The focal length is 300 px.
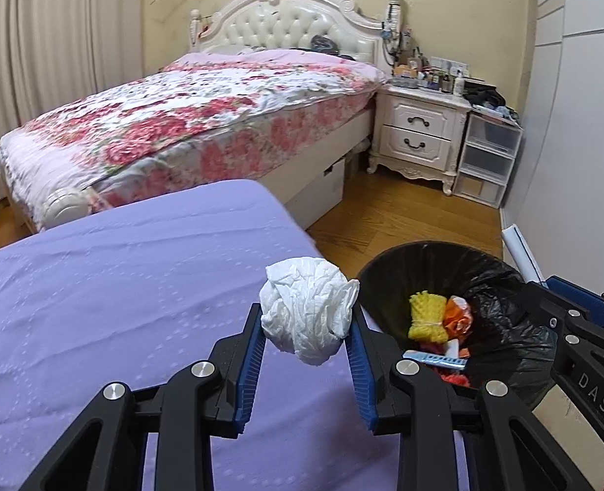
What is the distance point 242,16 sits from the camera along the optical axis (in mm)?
1906

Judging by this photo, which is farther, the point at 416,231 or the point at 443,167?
the point at 443,167

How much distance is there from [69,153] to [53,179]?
0.372 feet

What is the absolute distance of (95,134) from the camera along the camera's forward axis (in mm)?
579

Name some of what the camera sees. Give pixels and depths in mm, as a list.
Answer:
- purple-covered worktop [53,300]: 212 mm
- black-lined bin [487,300]: 367 mm
- crumpled white tissue [307,309]: 103 mm

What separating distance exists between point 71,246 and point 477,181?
6.086 feet

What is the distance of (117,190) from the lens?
47.8 cm

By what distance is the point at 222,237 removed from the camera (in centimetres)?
28.6

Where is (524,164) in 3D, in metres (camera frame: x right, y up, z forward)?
(1.126, 0.400, 1.184)

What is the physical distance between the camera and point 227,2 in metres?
1.949

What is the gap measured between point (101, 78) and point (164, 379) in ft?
10.118

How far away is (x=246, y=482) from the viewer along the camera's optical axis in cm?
12.3

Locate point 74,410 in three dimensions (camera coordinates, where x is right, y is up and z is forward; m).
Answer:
(-0.156, -0.114, 0.139)

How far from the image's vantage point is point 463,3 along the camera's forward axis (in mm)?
1235

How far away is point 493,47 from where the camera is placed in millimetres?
1312

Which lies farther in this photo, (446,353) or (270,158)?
(270,158)

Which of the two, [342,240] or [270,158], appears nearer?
[270,158]

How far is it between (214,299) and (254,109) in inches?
27.65
